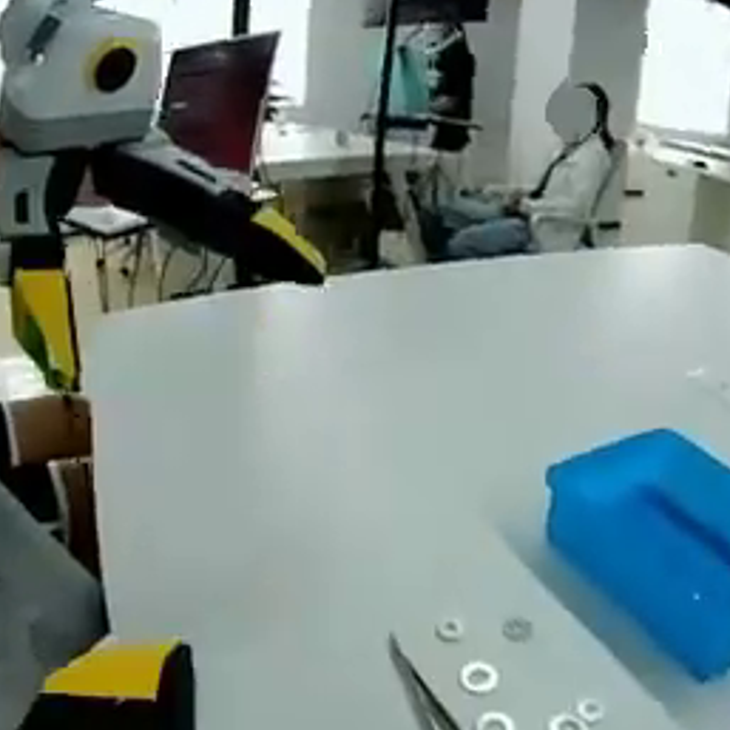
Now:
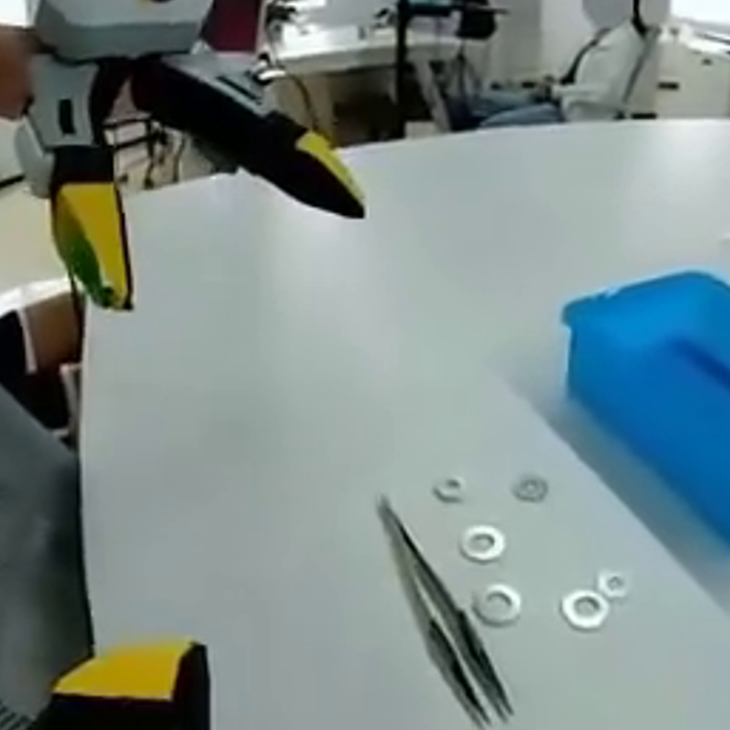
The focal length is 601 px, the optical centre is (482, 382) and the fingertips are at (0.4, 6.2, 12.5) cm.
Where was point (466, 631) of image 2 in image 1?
out of view
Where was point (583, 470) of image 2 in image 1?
[561, 611]
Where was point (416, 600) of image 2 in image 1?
[425, 726]
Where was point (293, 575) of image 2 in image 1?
[317, 703]
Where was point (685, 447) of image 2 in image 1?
[651, 592]
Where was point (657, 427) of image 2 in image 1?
[626, 575]
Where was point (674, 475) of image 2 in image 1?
[640, 615]
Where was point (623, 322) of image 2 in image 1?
[597, 477]
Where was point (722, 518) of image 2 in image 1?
[682, 650]
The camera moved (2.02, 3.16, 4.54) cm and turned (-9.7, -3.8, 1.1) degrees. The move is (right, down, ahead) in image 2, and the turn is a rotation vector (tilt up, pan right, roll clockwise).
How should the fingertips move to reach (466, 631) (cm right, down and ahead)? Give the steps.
Match in image 1: out of view, so can't triangulate
Depth ~ 22.7 cm
Right of the camera ~ -0.7 cm
Down from the camera ~ 10.1 cm
Offset = (right, down, depth) - fingertips = (-0.7, 10.1, 22.7) - (0.4, 6.2, 12.5) = (-1.1, 3.9, 10.2) cm
If I closed now, would that point be between the fingertips? no
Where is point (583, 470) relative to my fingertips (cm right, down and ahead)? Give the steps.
Match in image 1: (561, 611)
Lens distortion: too large to triangulate
Depth ~ 30.3 cm
Right of the camera = (x - centre x) * depth / focal length = (583 - 482) * 30.3 / 601 = 5.1 cm
Down from the camera = (y - centre y) * depth / focal length = (470 - 382) * 30.3 / 601 = 4.4 cm
Offset = (right, down, depth) - fingertips = (5.1, 4.4, 30.3) - (0.4, 6.2, 12.5) = (4.7, -1.8, 17.8) cm
If I closed now, would that point be between the fingertips? no
